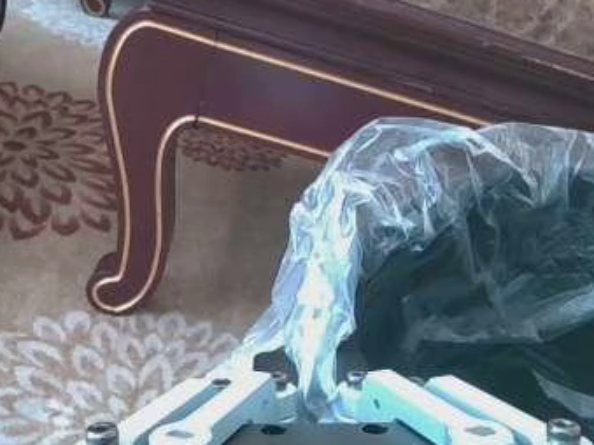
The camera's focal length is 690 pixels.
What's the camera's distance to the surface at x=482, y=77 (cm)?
75.4
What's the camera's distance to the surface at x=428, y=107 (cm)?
77.8
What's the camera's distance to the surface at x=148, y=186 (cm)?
83.9
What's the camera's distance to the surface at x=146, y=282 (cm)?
91.0
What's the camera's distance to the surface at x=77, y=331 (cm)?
88.3
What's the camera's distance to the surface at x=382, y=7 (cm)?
69.2
